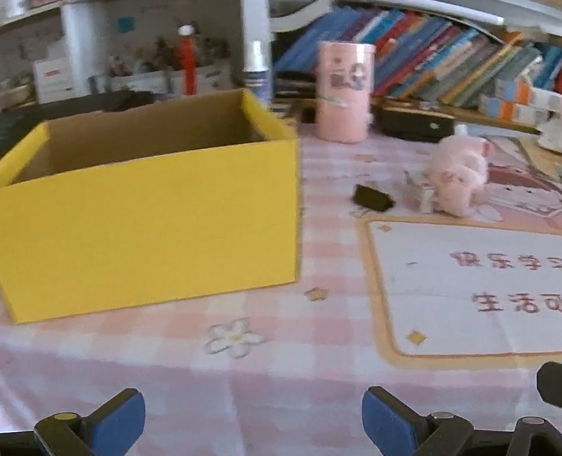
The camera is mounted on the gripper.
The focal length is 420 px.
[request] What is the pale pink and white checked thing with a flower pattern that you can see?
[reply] a tablecloth
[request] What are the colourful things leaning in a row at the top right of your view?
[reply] books
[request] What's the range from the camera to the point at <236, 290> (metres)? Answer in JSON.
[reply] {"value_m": 0.316}
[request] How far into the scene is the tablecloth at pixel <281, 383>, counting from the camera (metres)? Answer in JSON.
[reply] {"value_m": 0.246}
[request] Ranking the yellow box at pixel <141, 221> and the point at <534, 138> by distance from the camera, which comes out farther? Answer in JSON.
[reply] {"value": "point at <534, 138>"}
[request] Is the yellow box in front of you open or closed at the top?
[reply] open
